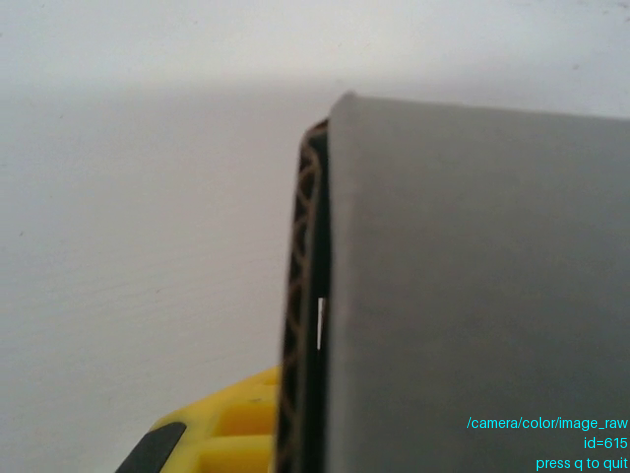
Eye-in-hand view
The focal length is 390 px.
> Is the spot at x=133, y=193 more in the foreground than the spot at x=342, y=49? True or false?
True
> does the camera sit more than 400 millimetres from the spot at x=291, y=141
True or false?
False
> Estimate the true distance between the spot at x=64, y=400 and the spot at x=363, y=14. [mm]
Approximately 236 millimetres
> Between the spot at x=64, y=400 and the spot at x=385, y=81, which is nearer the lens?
The spot at x=64, y=400
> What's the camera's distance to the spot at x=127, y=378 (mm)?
Approximately 129 millimetres
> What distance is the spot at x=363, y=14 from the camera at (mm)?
Approximately 224 millimetres
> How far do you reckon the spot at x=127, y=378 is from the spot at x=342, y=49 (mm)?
Approximately 187 millimetres
